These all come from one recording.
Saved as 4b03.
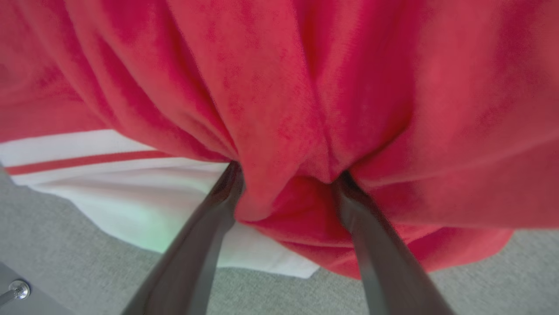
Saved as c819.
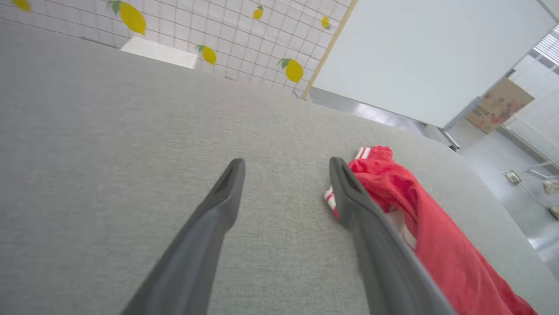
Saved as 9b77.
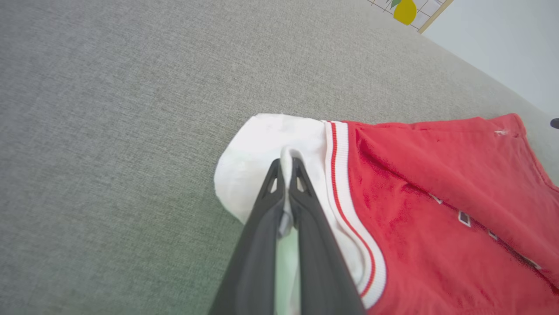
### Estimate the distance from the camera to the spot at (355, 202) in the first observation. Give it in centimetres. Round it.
8

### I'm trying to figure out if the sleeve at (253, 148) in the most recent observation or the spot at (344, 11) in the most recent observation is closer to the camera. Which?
sleeve at (253, 148) in the most recent observation

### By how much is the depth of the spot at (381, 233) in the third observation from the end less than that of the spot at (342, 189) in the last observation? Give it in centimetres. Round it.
6

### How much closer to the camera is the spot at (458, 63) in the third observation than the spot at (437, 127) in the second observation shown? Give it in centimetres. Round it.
122

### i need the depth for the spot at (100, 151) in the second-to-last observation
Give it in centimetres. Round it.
19

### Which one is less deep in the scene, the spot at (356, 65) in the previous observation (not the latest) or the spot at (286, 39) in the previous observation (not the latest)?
spot at (286, 39) in the previous observation (not the latest)

